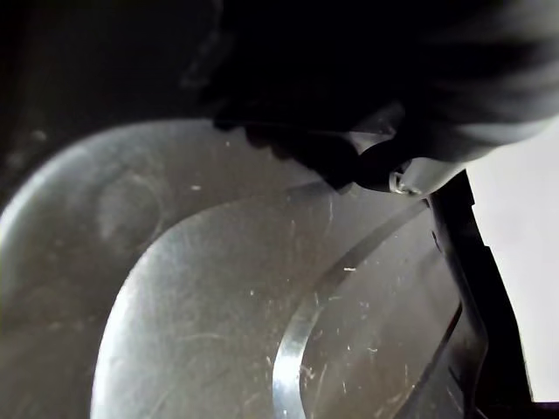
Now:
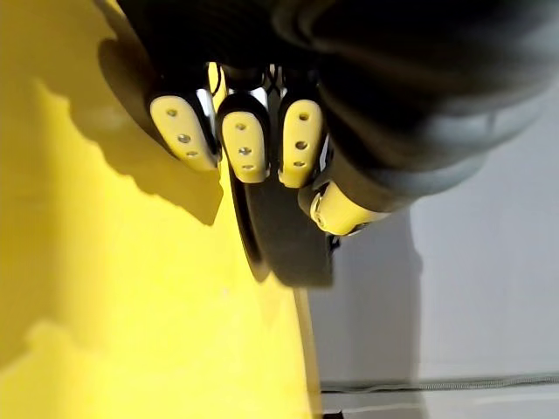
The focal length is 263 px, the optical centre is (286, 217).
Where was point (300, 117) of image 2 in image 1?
moved
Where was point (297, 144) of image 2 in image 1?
moved
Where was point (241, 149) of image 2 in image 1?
moved
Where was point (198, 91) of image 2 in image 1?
moved
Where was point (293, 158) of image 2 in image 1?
moved
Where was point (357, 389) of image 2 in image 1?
out of view
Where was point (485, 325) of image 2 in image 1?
out of view
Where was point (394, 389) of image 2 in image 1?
out of view
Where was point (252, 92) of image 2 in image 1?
moved
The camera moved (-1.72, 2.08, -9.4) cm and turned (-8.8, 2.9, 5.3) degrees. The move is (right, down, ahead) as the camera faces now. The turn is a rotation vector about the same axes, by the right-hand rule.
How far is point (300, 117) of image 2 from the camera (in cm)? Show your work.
Match in image 1: it moved, so can't triangulate
Depth ≈ 8.9 cm
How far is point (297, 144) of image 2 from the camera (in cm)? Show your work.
Match in image 1: it moved, so can't triangulate
Depth ≈ 9.5 cm
